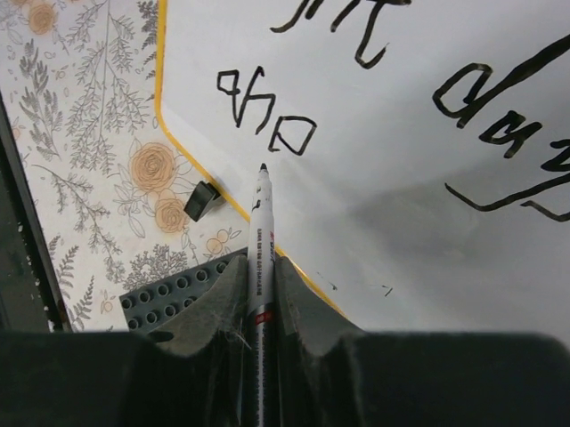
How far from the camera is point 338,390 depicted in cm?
4.0

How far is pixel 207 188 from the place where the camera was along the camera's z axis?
24.7cm

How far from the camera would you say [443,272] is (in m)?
0.171

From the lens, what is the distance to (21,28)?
326mm

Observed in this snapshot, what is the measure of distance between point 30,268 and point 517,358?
36.4 cm

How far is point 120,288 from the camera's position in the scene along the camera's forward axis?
0.296 m

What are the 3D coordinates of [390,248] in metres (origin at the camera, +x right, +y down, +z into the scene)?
(0.049, 0.017, 0.184)

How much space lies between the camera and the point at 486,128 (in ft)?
0.415

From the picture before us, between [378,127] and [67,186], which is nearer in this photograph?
[378,127]

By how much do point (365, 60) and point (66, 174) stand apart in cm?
27.2

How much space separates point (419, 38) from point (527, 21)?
1.15 inches

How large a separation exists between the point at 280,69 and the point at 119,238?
0.201m

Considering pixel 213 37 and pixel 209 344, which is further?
pixel 213 37

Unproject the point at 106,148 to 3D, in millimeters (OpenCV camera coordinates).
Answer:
(-145, -53, 305)

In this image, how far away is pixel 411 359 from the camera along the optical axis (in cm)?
3.3

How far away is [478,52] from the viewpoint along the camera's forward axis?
0.381ft

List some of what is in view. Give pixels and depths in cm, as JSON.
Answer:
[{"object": "marker", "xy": [262, 221], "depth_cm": 15.0}]
